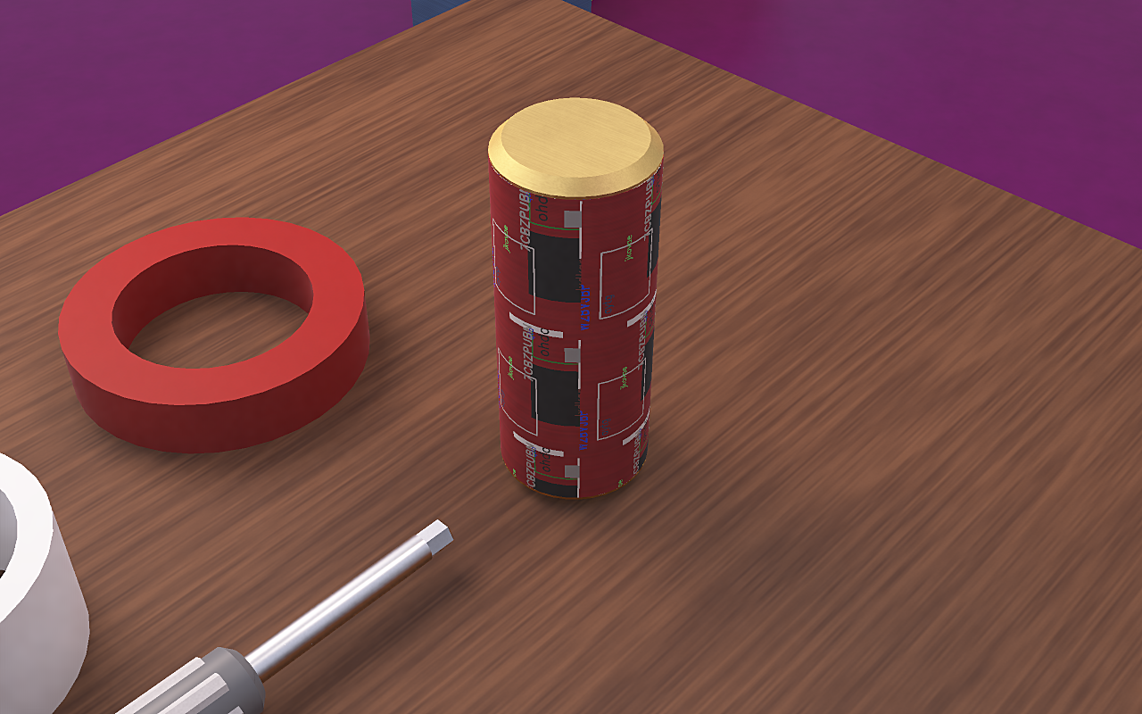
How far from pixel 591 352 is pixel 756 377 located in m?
0.118

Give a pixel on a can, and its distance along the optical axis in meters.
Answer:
[575, 292], 0.416 meters

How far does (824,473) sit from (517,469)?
0.111m

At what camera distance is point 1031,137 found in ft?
7.224

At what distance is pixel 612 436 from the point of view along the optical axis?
461 mm

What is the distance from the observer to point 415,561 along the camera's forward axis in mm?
441

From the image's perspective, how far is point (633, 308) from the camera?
0.430 m

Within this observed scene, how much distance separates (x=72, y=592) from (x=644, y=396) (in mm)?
192

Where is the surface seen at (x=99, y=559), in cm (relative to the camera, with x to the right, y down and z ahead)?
(-15.8, 6.8, 46.0)

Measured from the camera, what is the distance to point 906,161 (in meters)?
0.648

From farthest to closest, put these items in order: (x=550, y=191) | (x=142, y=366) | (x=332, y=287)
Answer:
(x=332, y=287) → (x=142, y=366) → (x=550, y=191)

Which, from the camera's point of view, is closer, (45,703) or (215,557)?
(45,703)

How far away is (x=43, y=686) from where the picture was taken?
406 mm

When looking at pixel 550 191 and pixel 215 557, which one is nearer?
pixel 550 191

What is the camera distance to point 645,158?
0.403 meters

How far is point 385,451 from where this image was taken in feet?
1.639

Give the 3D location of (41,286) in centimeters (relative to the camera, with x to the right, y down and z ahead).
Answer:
(-22.1, -2.9, 57.3)

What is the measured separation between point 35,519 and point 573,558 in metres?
0.170
